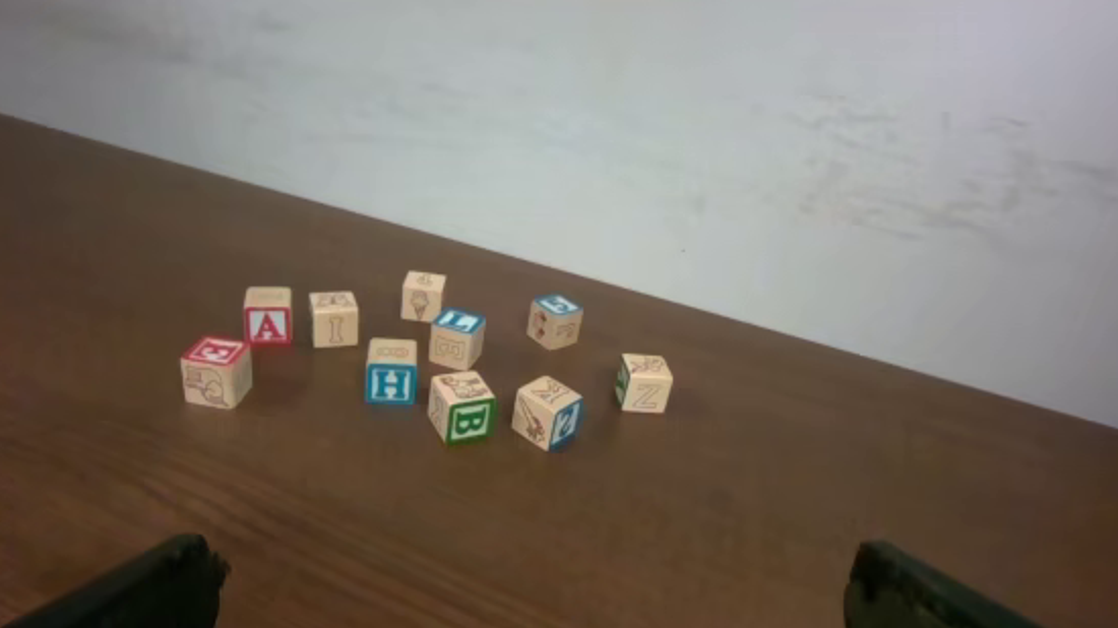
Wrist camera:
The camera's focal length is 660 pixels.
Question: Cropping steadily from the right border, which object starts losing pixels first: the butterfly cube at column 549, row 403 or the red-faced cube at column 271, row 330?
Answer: the butterfly cube

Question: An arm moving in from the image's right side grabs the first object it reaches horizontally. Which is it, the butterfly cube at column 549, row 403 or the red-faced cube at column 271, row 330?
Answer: the butterfly cube

